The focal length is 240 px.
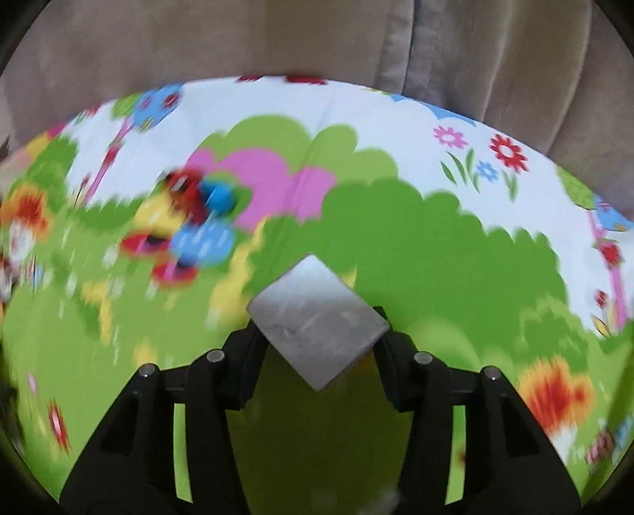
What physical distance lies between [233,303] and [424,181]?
0.152 m

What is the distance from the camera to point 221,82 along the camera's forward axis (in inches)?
7.92

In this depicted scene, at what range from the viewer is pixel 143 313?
12.2cm

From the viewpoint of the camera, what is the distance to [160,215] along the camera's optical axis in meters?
0.175

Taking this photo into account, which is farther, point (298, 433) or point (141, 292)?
point (141, 292)

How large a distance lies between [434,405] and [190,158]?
249 millimetres

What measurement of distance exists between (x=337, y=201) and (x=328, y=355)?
109 millimetres

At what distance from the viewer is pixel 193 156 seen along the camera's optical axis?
198mm

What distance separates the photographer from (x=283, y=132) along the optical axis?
18.3 cm

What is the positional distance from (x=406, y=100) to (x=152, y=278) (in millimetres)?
249

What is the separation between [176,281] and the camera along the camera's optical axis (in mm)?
138

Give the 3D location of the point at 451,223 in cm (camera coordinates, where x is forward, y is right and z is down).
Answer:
(15.1, 9.0, -1.6)

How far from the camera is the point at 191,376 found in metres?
0.064

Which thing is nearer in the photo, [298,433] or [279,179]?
[298,433]

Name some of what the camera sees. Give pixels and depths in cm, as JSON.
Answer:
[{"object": "cartoon-print cloth", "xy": [436, 258], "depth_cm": 14.1}, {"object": "grey-white cube", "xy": [317, 321], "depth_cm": 7.8}]

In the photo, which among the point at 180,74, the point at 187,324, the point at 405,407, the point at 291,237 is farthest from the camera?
the point at 180,74

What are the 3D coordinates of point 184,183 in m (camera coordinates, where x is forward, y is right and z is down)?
(0.154, -0.100, -0.047)

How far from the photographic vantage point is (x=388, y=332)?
92mm
